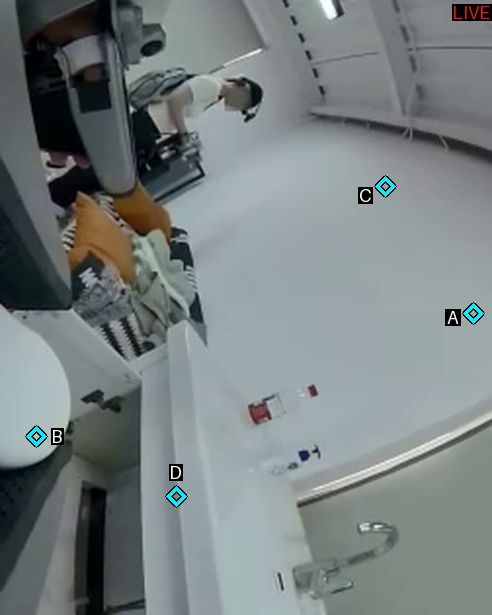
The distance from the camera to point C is 181.0cm.
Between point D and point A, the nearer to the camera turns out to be point D.
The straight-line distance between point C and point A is 116.6cm.
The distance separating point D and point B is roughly 38.3cm.
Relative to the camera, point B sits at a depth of 7.1cm.
